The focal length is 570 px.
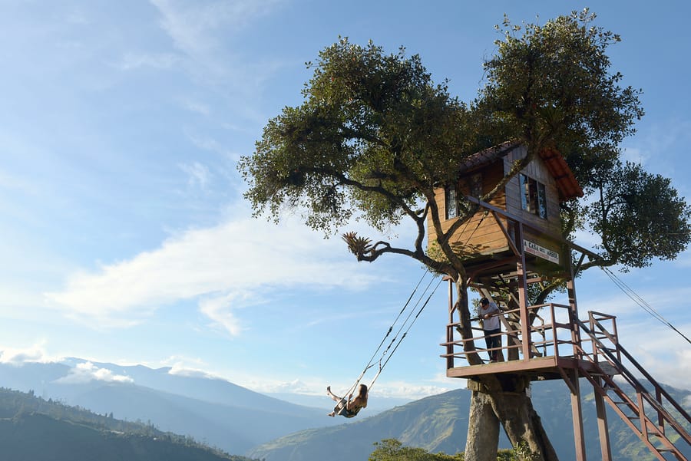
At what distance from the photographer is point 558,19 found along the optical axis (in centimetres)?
2225

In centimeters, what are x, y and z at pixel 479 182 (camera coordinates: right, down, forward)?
(573, -204, 2422)

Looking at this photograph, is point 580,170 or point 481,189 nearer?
point 481,189

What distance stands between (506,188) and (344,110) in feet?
23.8

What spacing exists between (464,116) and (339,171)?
534 cm

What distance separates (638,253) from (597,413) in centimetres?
1149

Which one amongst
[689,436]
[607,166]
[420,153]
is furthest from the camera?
[607,166]

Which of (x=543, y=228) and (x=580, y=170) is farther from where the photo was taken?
(x=580, y=170)

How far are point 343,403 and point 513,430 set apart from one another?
703 centimetres

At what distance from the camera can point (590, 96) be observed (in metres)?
22.5

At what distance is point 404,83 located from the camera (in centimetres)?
2230

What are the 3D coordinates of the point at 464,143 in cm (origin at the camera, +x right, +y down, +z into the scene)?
(461, -335, 2189)

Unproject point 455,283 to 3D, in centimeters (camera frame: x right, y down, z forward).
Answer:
(454, 218, 2333)

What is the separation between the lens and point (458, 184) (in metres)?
24.6

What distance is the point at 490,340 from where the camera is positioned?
23.0m

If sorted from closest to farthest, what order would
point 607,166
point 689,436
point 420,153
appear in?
1. point 689,436
2. point 420,153
3. point 607,166

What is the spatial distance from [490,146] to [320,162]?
8.91 metres

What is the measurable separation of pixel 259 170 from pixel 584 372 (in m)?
14.3

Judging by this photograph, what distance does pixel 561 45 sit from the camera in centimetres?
2194

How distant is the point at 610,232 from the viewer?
96.6 ft

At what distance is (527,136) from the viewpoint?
23094 millimetres

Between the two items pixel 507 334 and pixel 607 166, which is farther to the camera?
pixel 607 166

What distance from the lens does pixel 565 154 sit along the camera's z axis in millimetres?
28656
